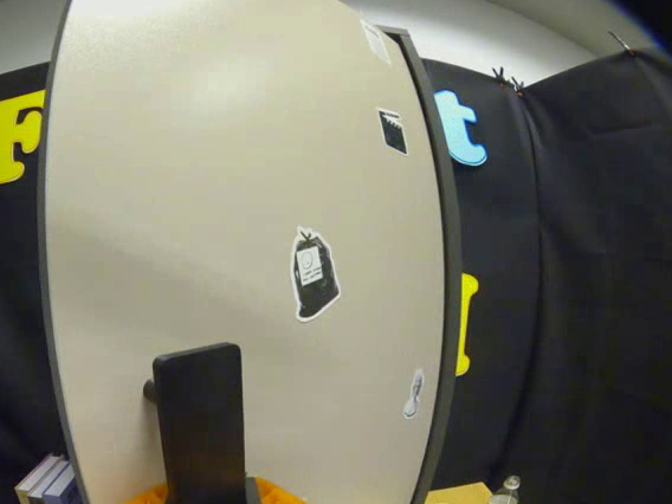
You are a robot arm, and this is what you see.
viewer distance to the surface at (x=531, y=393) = 98 cm
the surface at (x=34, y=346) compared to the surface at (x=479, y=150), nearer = the surface at (x=34, y=346)
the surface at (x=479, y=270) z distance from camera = 100 cm
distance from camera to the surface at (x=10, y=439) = 58 cm
